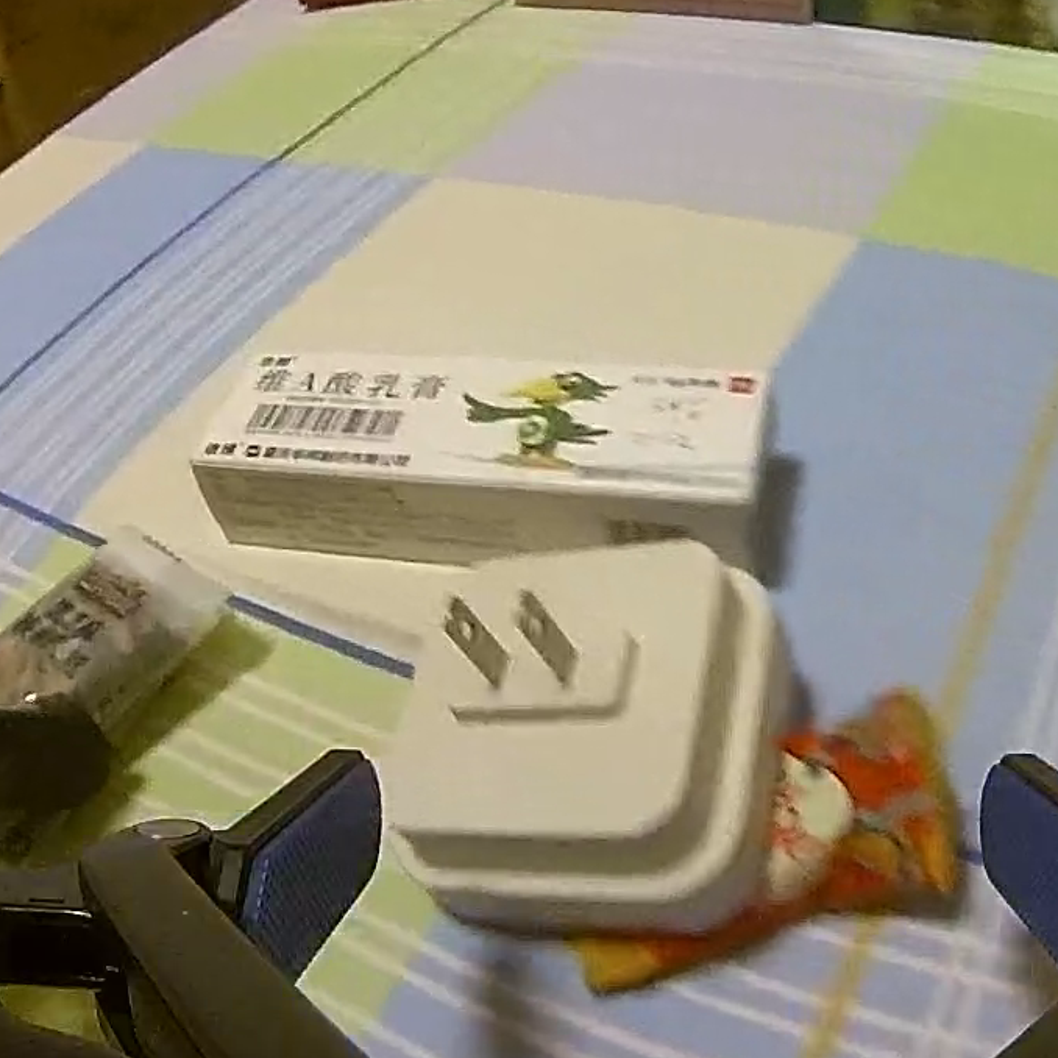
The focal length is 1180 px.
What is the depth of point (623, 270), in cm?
32.6
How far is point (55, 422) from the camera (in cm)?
30.4
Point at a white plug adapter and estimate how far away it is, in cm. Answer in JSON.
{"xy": [598, 740], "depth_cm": 17.5}
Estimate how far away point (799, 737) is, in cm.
19.9
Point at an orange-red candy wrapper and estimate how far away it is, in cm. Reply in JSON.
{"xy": [863, 826], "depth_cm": 18.3}
